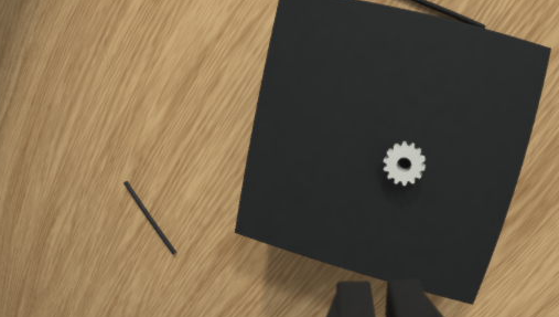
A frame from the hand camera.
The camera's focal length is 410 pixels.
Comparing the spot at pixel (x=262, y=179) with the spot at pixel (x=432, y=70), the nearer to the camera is the spot at pixel (x=432, y=70).
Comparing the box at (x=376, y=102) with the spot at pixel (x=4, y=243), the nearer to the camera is the box at (x=376, y=102).
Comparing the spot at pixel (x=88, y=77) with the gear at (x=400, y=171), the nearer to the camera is the gear at (x=400, y=171).
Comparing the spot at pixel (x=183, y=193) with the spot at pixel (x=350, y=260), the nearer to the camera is the spot at pixel (x=350, y=260).
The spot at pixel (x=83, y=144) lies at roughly 0.390 m from the camera.
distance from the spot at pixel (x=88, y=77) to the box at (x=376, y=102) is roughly 0.293 m
